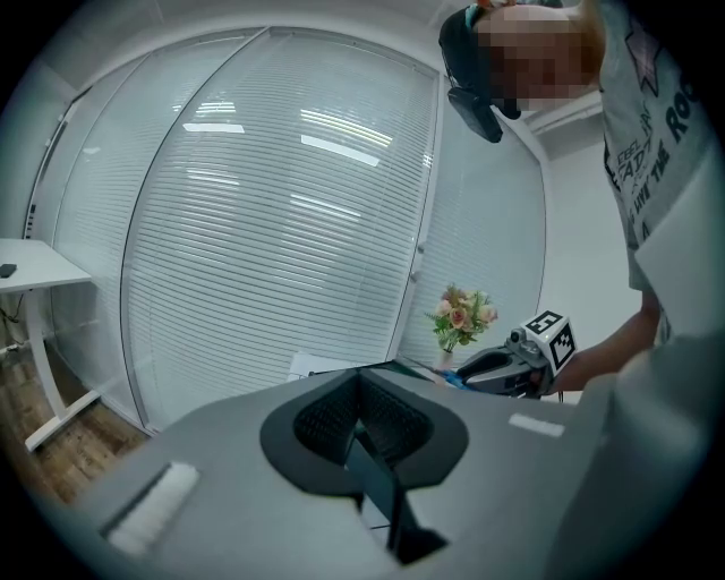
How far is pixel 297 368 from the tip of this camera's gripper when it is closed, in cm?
39.4

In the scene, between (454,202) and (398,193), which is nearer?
(398,193)

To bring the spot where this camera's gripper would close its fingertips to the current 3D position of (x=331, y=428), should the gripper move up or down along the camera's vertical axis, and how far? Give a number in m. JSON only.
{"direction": "down", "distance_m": 0.020}

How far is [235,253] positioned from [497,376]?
675mm

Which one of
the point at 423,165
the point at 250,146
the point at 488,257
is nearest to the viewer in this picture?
the point at 250,146

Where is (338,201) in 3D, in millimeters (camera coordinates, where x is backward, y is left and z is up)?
(-514, 71, 280)

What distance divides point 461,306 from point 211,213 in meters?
0.760

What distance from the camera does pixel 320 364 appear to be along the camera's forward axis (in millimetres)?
490

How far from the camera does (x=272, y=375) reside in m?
0.511

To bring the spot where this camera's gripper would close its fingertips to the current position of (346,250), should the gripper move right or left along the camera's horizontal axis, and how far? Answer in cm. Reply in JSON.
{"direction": "left", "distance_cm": 5.3}

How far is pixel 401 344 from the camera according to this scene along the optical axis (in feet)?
2.009

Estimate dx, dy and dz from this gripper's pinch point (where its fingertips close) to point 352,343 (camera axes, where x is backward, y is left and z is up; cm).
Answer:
(-46.2, 3.3, -14.1)

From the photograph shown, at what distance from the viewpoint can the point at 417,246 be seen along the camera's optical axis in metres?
0.577

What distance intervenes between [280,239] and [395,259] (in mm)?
383

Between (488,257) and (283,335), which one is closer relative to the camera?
(283,335)

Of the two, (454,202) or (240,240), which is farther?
(454,202)

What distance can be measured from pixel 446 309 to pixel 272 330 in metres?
0.506

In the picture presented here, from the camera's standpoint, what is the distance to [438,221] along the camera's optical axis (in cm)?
60.9

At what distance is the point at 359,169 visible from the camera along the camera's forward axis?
0.519 m

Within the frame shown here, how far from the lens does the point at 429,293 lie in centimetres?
62.4

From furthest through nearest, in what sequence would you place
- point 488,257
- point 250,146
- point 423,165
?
point 488,257, point 423,165, point 250,146

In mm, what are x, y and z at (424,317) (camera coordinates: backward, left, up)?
(-627, -246, -116)

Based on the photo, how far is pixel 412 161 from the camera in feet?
1.847

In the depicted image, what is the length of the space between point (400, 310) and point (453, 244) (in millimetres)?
357

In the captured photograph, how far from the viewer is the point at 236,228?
0.443 meters

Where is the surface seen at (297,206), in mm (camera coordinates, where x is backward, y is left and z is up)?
(-485, 195, 252)

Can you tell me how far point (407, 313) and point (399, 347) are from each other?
0.137m
